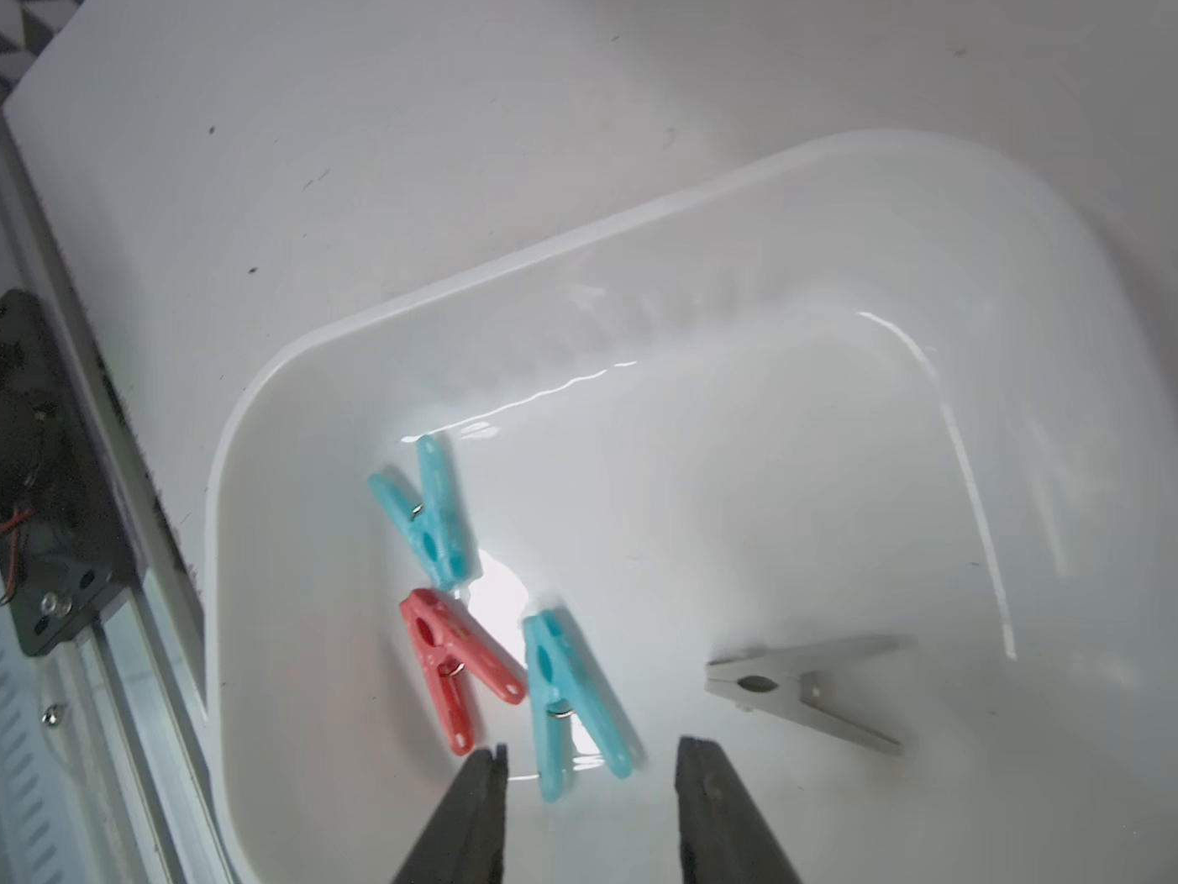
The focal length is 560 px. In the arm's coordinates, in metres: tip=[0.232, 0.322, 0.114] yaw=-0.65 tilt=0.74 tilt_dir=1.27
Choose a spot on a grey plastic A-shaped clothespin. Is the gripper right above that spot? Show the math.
Grey plastic A-shaped clothespin: pixel (775, 681)
Going straight down, the gripper lands at: (646, 669)
Offset right in the image ≈ 0.041 m
Offset up in the image ≈ -0.001 m
Image right, in the arm's axes = (cos(yaw), sin(yaw)) = (cos(-0.65), sin(-0.65)) = (0.796, -0.605)
Image up, in the arm's axes = (-sin(yaw), cos(yaw)) = (0.605, 0.796)
Move = offset right × image right + offset up × image up = 0.041 × (0.796, -0.605) + (-0.001) × (0.605, 0.796) = (0.032, -0.026) m
New position = tip + move = (0.232, 0.322) + (0.032, -0.026) = (0.264, 0.296) m
Length of the move = √(0.032² + (-0.026)²) = 0.041 m
Lined up (within 0.02 m)? 0.041 ≥ 0.02, so no
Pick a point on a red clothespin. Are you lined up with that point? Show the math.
Red clothespin: pixel (450, 649)
Going straight down, the gripper lands at: (646, 669)
Offset right in the image ≈ -0.068 m
Offset up in the image ≈ 0.004 m
Image right, in the arm's axes = (cos(yaw), sin(yaw)) = (cos(-0.65), sin(-0.65)) = (0.796, -0.605)
Image up, in the arm's axes = (-sin(yaw), cos(yaw)) = (0.605, 0.796)
Move = offset right × image right + offset up × image up = -0.068 × (0.796, -0.605) + 0.004 × (0.605, 0.796) = (-0.052, 0.044) m
New position = tip + move = (0.232, 0.322) + (-0.052, 0.044) = (0.180, 0.366) m
Length of the move = √((-0.052)² + 0.044²) = 0.068 m
Lined up (within 0.02 m)? 0.068 ≥ 0.02, so no
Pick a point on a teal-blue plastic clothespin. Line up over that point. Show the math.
Teal-blue plastic clothespin: pixel (428, 520)
Going straight down, the gripper lands at: (646, 669)
Offset right in the image ≈ -0.079 m
Offset up in the image ≈ 0.046 m
Image right, in the arm's axes = (cos(yaw), sin(yaw)) = (cos(-0.65), sin(-0.65)) = (0.796, -0.605)
Image up, in the arm's axes = (-sin(yaw), cos(yaw)) = (0.605, 0.796)
Move = offset right × image right + offset up × image up = -0.079 × (0.796, -0.605) + 0.046 × (0.605, 0.796) = (-0.035, 0.084) m
New position = tip + move = (0.232, 0.322) + (-0.035, 0.084) = (0.197, 0.406) m
Length of the move = √((-0.035)² + 0.084²) = 0.091 m
Already lined up (within 0.02 m)? 0.091 ≥ 0.02, so no
